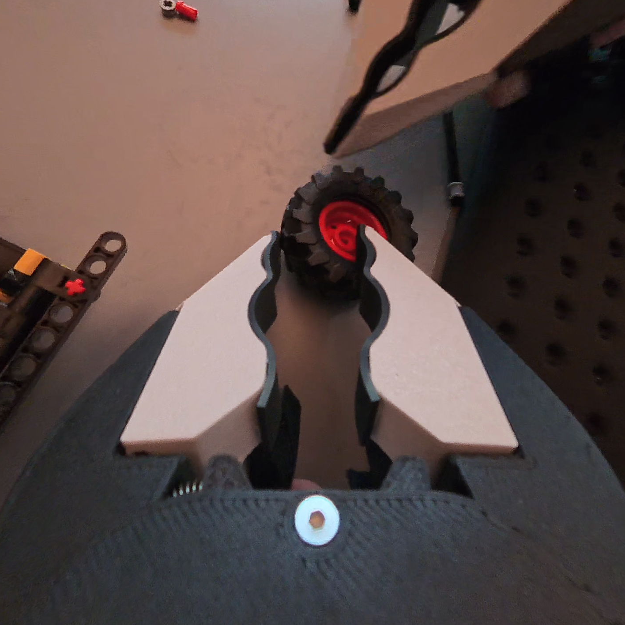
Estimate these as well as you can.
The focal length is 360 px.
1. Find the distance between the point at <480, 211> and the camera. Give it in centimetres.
Around 16.5 cm.
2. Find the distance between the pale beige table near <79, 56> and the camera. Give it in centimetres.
Around 15.8 cm.
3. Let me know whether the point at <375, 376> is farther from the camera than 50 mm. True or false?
True.
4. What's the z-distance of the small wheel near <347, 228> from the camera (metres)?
Around 0.141 m.
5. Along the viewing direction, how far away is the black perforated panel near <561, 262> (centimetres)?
Around 16.2 cm.
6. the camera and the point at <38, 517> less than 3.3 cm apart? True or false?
False.
